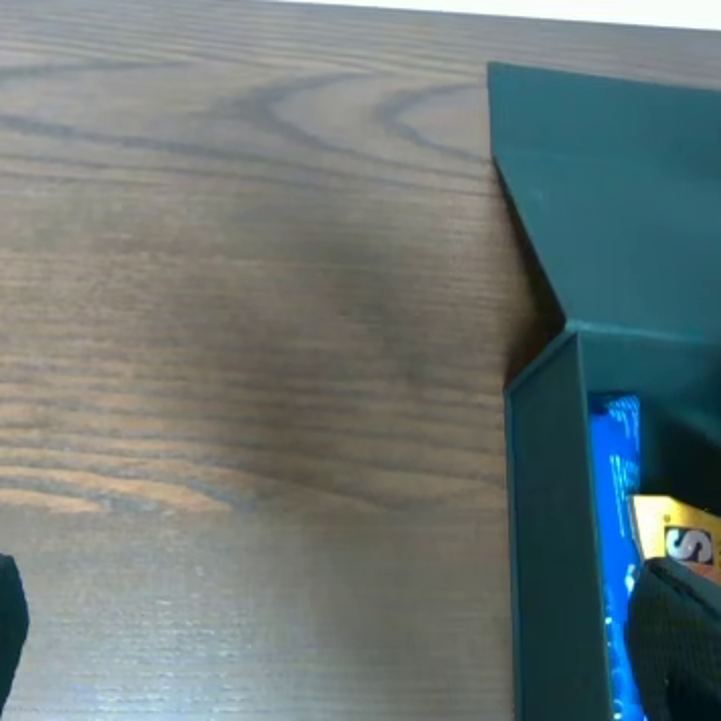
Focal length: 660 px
### How much does the wrist need to advance for the fingertips to be even with the lid seen at 687,254? Report lengths in centimetres. Return JSON.
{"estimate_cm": 26.7}

### Should you shift left or right to be lined up with the lid seen at 687,254? Return JSON.
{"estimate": "right"}

### What forward advance puts the fingertips level with the yellow packet seen at 687,535? Report lengths in centimetres. Return JSON.
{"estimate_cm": 15.5}

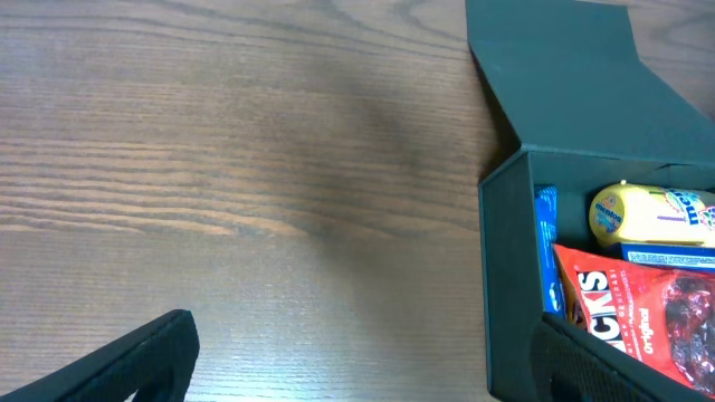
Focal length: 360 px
### How much does the wrist need to advance for the fingertips to be even with the lid? Report lengths in centimetres. Return JSON.
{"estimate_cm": 25.8}

### Should you shift left or right to be lined up with the lid? Return JSON.
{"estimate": "right"}

